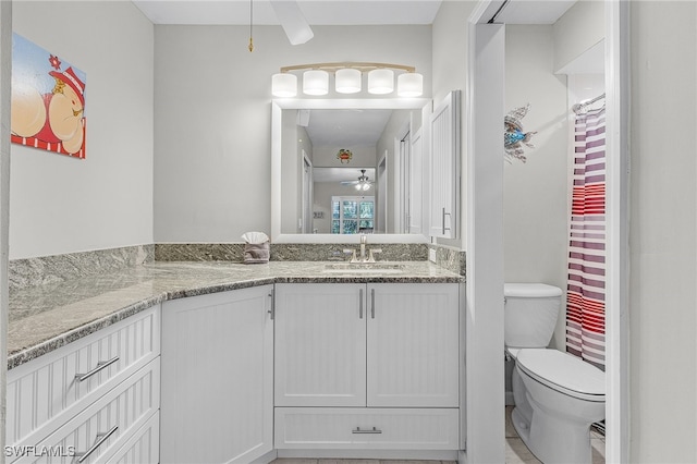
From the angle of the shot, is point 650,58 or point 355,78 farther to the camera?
point 355,78

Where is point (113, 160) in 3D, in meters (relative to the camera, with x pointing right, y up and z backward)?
(-1.23, 0.37, -2.33)

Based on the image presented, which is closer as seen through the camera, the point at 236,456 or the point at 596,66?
the point at 236,456

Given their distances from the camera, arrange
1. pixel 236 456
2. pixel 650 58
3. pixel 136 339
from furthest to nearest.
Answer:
pixel 236 456, pixel 136 339, pixel 650 58

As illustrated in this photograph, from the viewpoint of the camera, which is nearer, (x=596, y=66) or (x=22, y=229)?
(x=22, y=229)

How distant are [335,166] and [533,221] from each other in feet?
4.15

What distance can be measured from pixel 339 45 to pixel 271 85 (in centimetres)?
49

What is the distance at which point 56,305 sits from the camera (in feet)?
4.60

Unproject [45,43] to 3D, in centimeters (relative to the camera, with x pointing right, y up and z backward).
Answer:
(-123, 77, -180)

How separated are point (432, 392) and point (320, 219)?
1258mm

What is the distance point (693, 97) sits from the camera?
643 mm

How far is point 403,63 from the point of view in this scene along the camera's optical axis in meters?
2.80

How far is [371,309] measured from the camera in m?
2.06

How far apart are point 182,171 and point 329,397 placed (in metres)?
1.65

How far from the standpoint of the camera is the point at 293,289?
2.06 m

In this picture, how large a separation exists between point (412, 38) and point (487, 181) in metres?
1.32

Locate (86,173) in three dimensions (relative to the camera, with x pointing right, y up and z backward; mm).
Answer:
(-1230, 274, -2086)

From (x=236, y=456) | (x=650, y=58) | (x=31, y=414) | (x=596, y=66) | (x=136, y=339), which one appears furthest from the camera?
(x=596, y=66)

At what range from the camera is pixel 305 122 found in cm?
282

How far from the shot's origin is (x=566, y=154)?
2652 millimetres

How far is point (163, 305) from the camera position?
5.61ft

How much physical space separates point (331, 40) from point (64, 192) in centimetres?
175

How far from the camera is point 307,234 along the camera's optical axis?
281 centimetres
